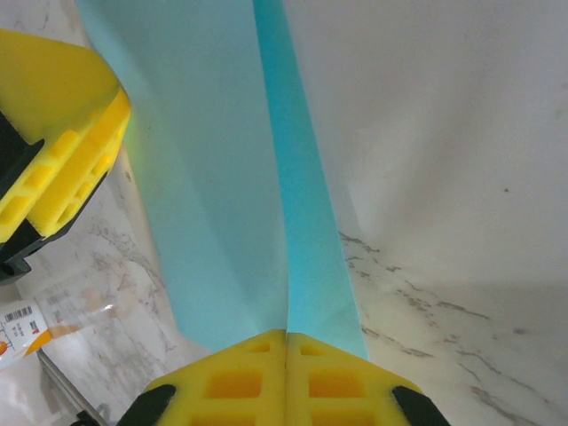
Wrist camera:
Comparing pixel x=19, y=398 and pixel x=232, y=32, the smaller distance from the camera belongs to pixel x=232, y=32.
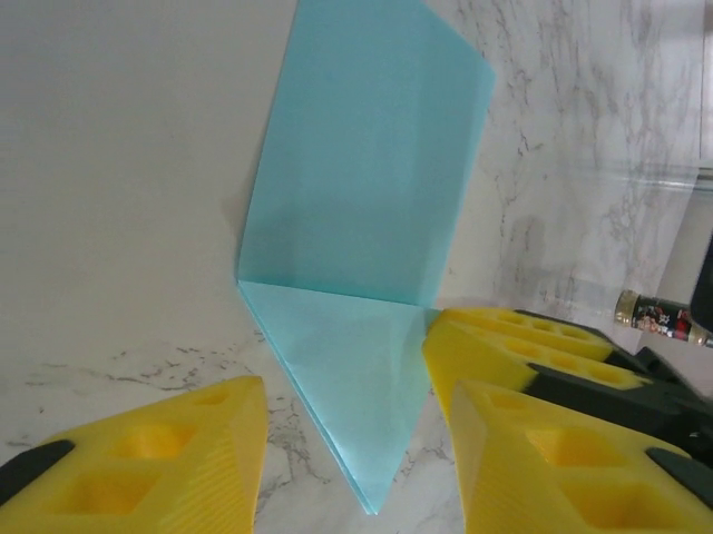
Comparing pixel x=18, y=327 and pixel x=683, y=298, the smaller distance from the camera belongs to pixel x=18, y=327.
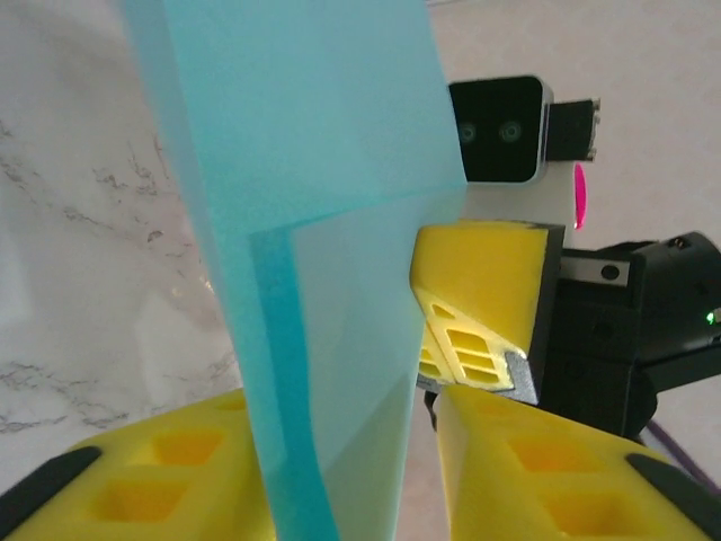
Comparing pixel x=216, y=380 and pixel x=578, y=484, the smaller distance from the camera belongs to pixel x=578, y=484.
